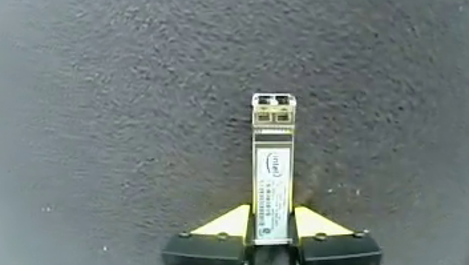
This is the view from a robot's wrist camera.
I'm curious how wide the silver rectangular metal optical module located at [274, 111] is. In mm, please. Approximately 14 millimeters
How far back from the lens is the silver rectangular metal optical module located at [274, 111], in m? Approximately 0.095 meters
